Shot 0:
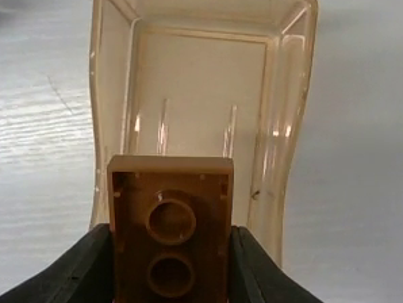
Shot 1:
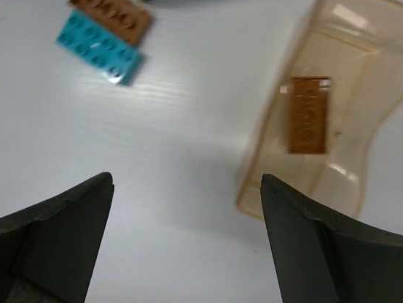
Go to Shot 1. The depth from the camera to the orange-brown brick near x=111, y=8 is 23.3 cm.
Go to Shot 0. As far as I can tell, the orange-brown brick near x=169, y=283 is 13.5 cm from the camera.
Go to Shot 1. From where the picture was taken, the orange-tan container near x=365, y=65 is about 23.8 cm away.
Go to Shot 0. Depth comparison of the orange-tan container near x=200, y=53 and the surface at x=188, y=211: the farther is the orange-tan container near x=200, y=53.
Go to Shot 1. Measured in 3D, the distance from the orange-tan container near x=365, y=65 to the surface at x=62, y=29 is 25.3 cm.
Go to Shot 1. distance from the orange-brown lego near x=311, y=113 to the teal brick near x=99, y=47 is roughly 18.0 cm
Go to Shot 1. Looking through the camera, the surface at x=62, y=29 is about 22.7 cm away.
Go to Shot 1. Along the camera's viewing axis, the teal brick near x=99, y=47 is 22.7 cm out.
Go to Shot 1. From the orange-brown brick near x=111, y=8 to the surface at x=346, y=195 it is 26.0 cm.
